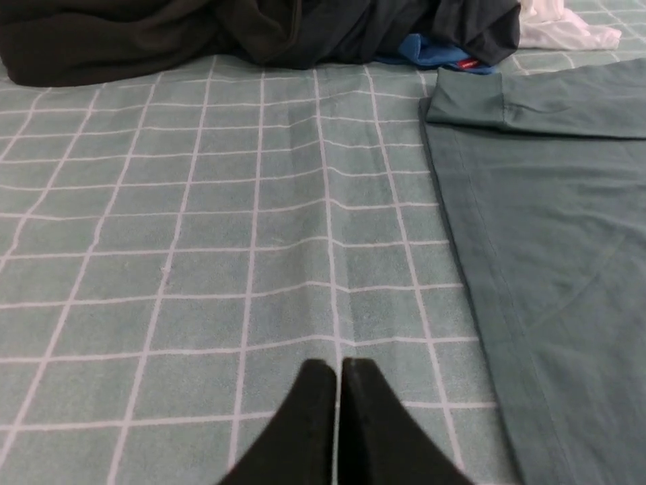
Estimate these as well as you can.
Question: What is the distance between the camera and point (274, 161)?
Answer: 44.1 cm.

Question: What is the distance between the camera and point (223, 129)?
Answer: 48.3 cm.

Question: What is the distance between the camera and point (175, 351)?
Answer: 29.8 cm.

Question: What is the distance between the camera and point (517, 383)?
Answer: 27.8 cm.

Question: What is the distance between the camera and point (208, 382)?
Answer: 28.3 cm.

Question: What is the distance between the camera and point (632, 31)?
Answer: 67.0 cm.

